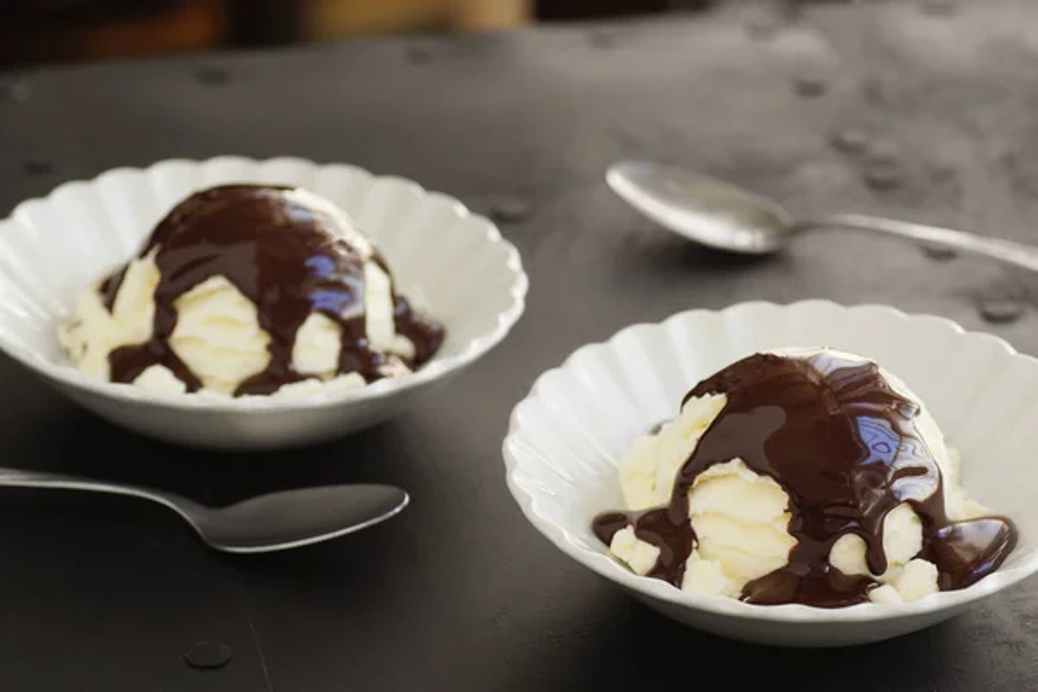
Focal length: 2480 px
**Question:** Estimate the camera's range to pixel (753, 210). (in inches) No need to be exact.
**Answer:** About 27 inches.

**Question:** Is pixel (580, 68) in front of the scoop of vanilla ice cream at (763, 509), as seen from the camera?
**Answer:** no

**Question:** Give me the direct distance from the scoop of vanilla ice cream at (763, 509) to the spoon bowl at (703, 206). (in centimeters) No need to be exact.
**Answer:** Approximately 21 centimeters.

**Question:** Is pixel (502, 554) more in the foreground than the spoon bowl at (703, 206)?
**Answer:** yes

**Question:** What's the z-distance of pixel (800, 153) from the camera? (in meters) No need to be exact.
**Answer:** Close to 0.74 meters.

